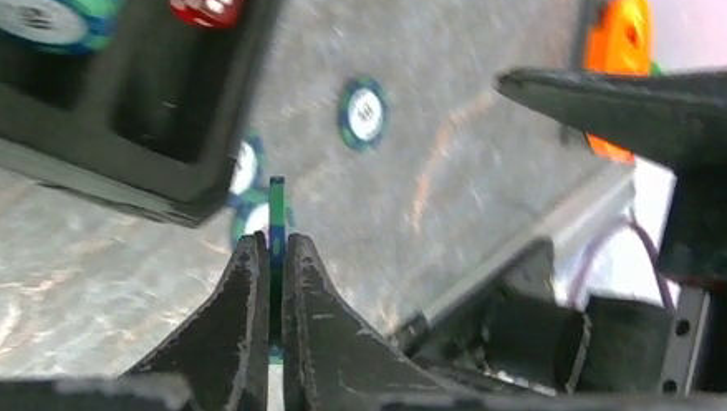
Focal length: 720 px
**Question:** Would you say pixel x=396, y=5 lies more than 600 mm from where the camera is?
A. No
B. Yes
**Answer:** A

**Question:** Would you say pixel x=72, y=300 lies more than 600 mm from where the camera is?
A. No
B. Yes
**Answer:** A

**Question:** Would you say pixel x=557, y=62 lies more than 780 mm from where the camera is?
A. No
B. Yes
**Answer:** A

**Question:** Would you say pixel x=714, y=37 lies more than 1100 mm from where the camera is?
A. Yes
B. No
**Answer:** B

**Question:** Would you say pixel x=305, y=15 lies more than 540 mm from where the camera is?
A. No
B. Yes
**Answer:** A

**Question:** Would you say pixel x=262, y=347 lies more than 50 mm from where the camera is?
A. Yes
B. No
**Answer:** A

